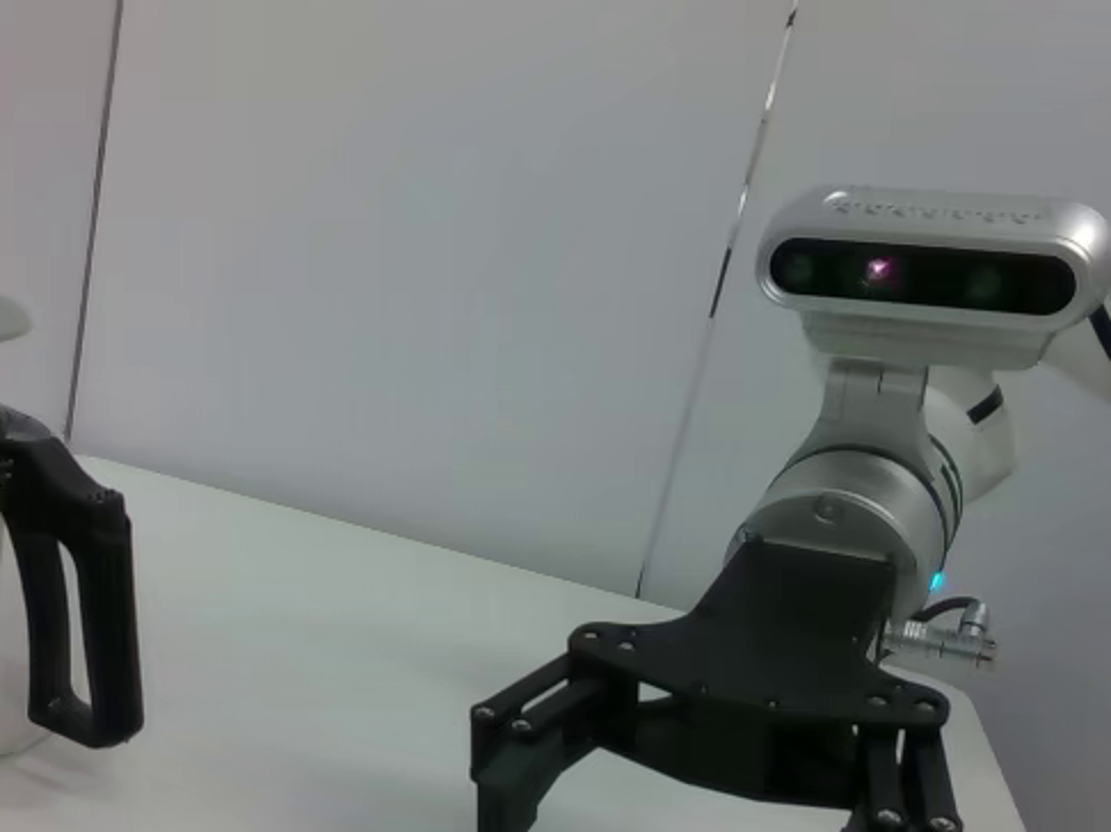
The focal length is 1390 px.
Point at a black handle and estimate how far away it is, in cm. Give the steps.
Position in the image: (58, 508)
Opposite edges: (46, 430), (101, 745)
Size in the image = √((101 - 46)² + (745 - 430)²) = 320 px
True size ≈ 11.2 cm
Depth = focal length × true size / size in the image = 1390 × 11.2 / 320 = 48.6 cm
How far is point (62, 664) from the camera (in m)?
0.503
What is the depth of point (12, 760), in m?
0.512
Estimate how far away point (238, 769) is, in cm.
53.9
